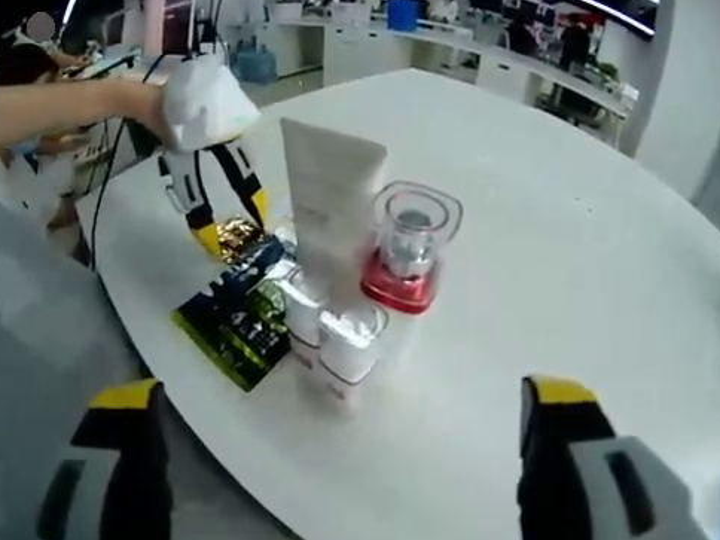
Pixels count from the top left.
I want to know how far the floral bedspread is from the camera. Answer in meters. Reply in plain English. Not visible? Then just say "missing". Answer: missing
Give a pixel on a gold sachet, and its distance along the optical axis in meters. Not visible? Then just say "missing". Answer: (232, 243), 0.336 metres
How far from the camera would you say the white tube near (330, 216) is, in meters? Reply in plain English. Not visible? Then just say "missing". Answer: It's roughly 0.154 metres from the lens.
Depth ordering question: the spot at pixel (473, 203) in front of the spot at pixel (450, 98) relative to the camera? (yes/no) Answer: yes
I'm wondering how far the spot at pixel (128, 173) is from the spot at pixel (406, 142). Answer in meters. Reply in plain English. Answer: I get 0.521 metres.
